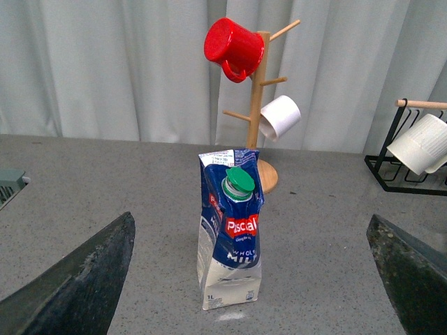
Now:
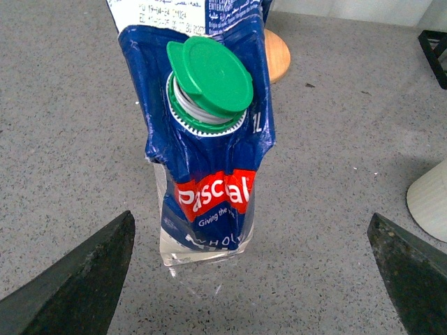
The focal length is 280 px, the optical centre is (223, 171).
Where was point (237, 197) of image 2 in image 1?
[251, 228]
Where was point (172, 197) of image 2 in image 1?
[223, 231]
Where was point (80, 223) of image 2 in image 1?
[144, 283]
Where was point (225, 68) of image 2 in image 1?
[244, 177]
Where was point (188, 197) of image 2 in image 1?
[232, 224]
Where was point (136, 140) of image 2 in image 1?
[178, 231]
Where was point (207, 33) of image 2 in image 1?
[235, 165]
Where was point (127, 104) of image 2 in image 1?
[171, 208]
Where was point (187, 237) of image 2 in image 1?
[228, 255]
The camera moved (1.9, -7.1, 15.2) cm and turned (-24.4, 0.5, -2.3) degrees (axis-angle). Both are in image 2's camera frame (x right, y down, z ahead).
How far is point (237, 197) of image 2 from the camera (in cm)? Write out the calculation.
Same point in image 1: (251, 228)
Lens distortion: small
Corrected for the turn = (251, 228) rotated by (24.4, -0.5, 2.3) degrees = (249, 108)
Shift in y = 108 - 197 = -89 px
Pixels from centre = 108 - 171 = -63 px
Depth = (focal length * move down - pixels from centre * move ahead) / shift = (280 * (-7.1) - (-63) * 15.2) / (-89) = (-1988 - (-957.6)) / (-89) = -1030.4 / (-89) = 11.6 cm
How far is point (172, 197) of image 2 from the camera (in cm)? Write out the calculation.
Same point in image 1: (223, 231)
Lens distortion: small
Corrected for the turn = (223, 231) rotated by (24.4, -0.5, 2.3) degrees = (221, 110)
Shift in y = 110 - 197 = -87 px
Pixels from centre = 110 - 171 = -61 px
Depth = (focal length * move down - pixels from centre * move ahead) / shift = (280 * (-7.1) - (-61) * 15.2) / (-87) = (-1988 - (-927.2)) / (-87) = -1060.8 / (-87) = 12.2 cm
